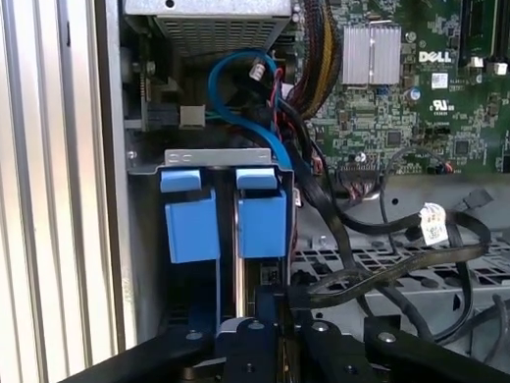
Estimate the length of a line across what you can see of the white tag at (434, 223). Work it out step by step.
True size ≈ 1.4 cm
Opposite edges: (420, 225), (445, 222)
Size in pixels = √((445 − 420)² + (225 − 222)²) = 25 px
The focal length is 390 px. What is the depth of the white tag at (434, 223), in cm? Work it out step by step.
Distance = focal length × true size ÷ size in pixels = 390 × 1.4 ÷ 25 = 21.8 cm
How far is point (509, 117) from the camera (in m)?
0.31
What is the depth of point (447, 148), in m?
0.31
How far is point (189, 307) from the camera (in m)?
0.26
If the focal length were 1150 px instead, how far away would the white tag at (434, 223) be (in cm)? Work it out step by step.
Distance = focal length × true size ÷ size in pixels = 1150 × 1.4 ÷ 25 = 64.4 cm
